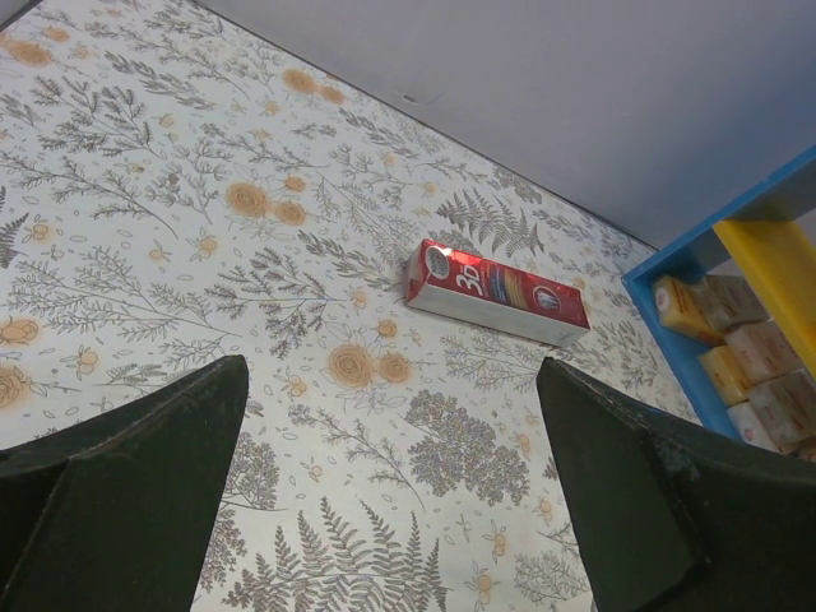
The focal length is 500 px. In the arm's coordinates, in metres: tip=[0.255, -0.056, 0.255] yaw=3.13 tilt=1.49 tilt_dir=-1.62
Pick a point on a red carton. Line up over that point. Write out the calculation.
Red carton: at (451, 283)
Going straight down, the gripper lands at: (226, 521)
Error right in the image ~ 0.155 m
Error up in the image ~ 0.219 m
Image right, in the arm's axes = (cos(yaw), sin(yaw)) = (cos(3.13), sin(3.13)) = (-1.000, 0.012)
Image up, in the arm's axes = (-sin(yaw), cos(yaw)) = (-0.012, -1.000)
Move = error right * image right + error up * image up = 0.155 * (-1.000, 0.012) + 0.219 * (-0.012, -1.000) = (-0.158, -0.217) m
New position = tip + move = (0.255, -0.056) + (-0.158, -0.217) = (0.097, -0.273) m
Distance to move = sqrt((-0.158)**2 + (-0.217)**2) = 0.268 m
Already lined up (within 0.02 m)? 0.268 >= 0.02, so no
